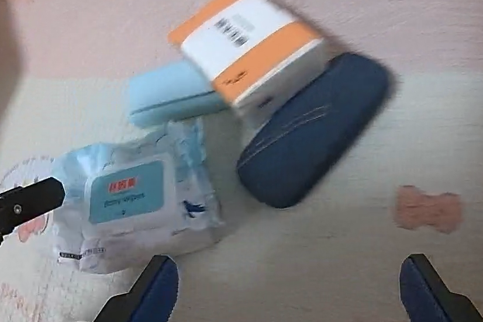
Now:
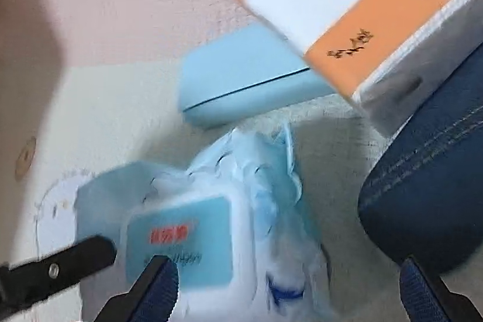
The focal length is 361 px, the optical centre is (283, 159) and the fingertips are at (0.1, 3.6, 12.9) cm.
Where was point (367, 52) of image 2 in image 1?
[242, 82]
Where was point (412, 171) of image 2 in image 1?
[266, 147]
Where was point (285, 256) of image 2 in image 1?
[194, 190]
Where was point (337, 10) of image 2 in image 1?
[231, 59]
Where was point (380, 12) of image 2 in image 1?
[253, 61]
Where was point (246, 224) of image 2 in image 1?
[173, 175]
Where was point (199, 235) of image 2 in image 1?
[143, 183]
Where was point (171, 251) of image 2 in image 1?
[126, 194]
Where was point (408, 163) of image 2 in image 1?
[264, 142]
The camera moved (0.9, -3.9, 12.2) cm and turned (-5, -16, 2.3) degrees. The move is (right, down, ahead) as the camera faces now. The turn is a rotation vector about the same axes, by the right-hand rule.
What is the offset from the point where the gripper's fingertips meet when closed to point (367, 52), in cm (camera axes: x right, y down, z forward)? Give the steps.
Match in image 1: (242, 82)
Lens distortion: too large to triangulate
Estimated depth ≈ 12.3 cm
Right of the camera ≈ 3.0 cm
Down from the camera ≈ -3.8 cm
Offset = (right, down, depth) − fingertips = (3.0, -3.8, 12.3) − (0.1, 3.6, 12.9) = (2.9, -7.4, -0.6) cm
Would closing now pinch that exact spot? no
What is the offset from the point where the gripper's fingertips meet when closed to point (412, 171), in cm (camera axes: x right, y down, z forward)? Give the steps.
Match in image 1: (266, 147)
Lens distortion: small
With the camera's turn undone = (266, 147) rotated by (5, 16, -2.3) degrees = (367, 113)
Shift in y = 113 − 171 = -58 px
Pixels from centre = 113 − 159 = -46 px
Depth = (focal length × move down − pixels from centre × move ahead) ÷ shift = (361 × (-3.9) − (-46) × 12.2) ÷ (-58) = (-1407.9 − (-561.2)) ÷ (-58) = -846.7 ÷ (-58) = 14.6 cm
Right of the camera ≈ 5.5 cm
Down from the camera ≈ 0.5 cm
Offset = (right, down, depth) − fingertips = (5.5, 0.5, 14.6) − (0.1, 3.6, 12.9) = (5.4, -3.1, 1.7) cm
Would closing now pinch that exact spot? no
